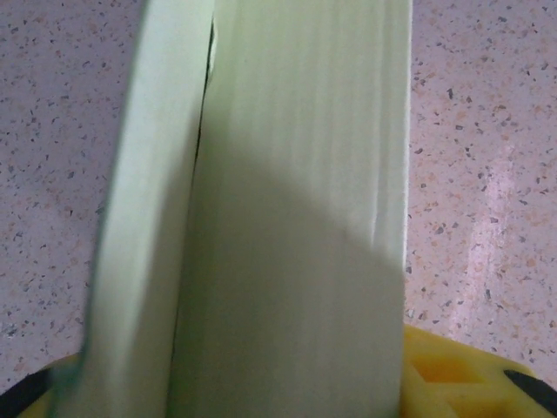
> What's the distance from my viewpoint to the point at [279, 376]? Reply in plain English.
From the viewpoint of this photo, the point at [279, 376] is 6.0 cm away.
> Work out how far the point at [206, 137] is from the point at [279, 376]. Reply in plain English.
The point at [206, 137] and the point at [279, 376] are 4.9 cm apart.
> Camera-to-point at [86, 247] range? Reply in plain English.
Measured from the camera, the point at [86, 247] is 16.9 cm away.
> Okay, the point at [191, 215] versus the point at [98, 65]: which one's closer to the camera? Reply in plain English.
Comparing the point at [191, 215] with the point at [98, 65], the nearer to the camera is the point at [191, 215].
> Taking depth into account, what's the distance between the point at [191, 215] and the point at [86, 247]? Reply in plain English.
The real-world distance between the point at [191, 215] and the point at [86, 247] is approximately 12.9 cm.
